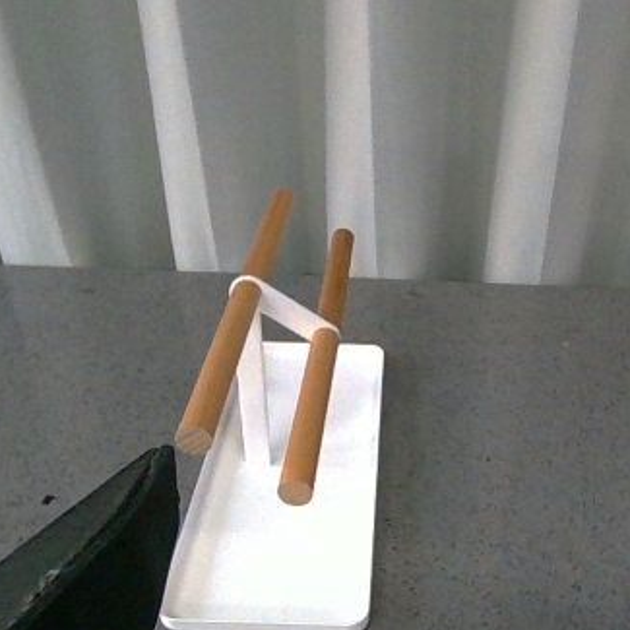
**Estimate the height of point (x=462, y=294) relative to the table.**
0 cm

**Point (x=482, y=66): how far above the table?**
19 cm

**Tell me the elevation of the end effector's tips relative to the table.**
27 cm

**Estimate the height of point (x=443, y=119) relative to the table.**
14 cm

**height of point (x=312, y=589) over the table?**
0 cm

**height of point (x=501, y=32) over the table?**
22 cm

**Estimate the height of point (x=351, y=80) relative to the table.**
18 cm

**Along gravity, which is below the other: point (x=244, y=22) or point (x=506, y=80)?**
point (x=506, y=80)

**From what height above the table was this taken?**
35 cm

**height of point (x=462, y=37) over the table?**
21 cm

